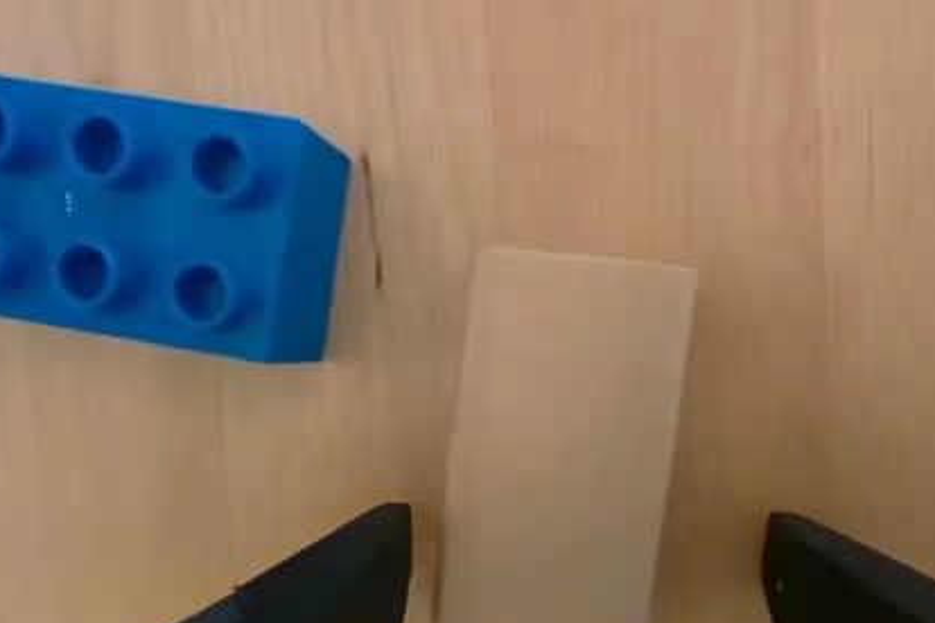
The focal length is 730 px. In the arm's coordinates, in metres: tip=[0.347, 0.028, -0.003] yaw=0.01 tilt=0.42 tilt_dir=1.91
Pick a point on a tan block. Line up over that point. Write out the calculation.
Tan block: at (563, 461)
Spot straight below the gripper: (591, 540)
Error right in the image: about -0.003 m
Error up in the image: about 0.012 m
Image right, in the arm's axes = (cos(yaw), sin(yaw)) = (cos(0.01), sin(0.01)) = (1.000, 0.010)
Image up, in the arm's axes = (-sin(yaw), cos(yaw)) = (-0.010, 1.000)
Move = error right * image right + error up * image up = -0.003 * (1.000, 0.010) + 0.012 * (-0.010, 1.000) = (-0.003, 0.012) m
Target = tip + move = (0.347, 0.028) + (-0.003, 0.012) = (0.344, 0.040) m
Length of the move = sqrt((-0.003)^2 + 0.012^2) = 0.012 m
Already lined up (within 0.02 m)? 0.012 < 0.02, so yes
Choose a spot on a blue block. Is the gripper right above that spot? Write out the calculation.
Blue block: at (80, 204)
Spot straight below the gripper: (591, 540)
Error right in the image: about -0.064 m
Error up in the image: about 0.046 m
Image right, in the arm's axes = (cos(yaw), sin(yaw)) = (cos(0.01), sin(0.01)) = (1.000, 0.010)
Image up, in the arm's axes = (-sin(yaw), cos(yaw)) = (-0.010, 1.000)
Move = error right * image right + error up * image up = -0.064 * (1.000, 0.010) + 0.046 * (-0.010, 1.000) = (-0.064, 0.045) m
Target = tip + move = (0.347, 0.028) + (-0.064, 0.045) = (0.283, 0.073) m
Length of the move = sqrt((-0.064)^2 + 0.045^2) = 0.078 m
Lined up (within 0.02 m)? 0.078 >= 0.02, so no
